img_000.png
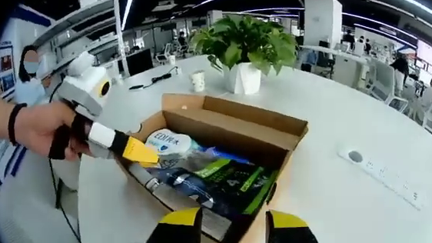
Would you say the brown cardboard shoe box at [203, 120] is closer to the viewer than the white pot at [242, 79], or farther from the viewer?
closer
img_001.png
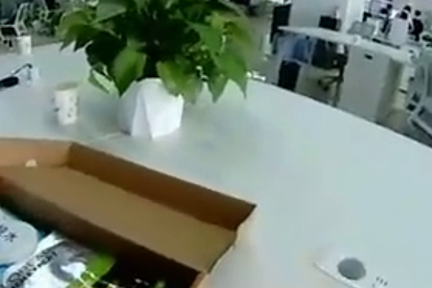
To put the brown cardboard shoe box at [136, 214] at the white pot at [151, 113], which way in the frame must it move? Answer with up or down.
up
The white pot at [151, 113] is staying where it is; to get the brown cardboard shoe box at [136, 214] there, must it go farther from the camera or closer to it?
farther
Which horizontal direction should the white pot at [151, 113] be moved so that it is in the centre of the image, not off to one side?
right
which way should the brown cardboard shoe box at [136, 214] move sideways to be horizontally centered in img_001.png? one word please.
right
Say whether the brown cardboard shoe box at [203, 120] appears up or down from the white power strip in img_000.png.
up
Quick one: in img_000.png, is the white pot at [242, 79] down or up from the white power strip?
up
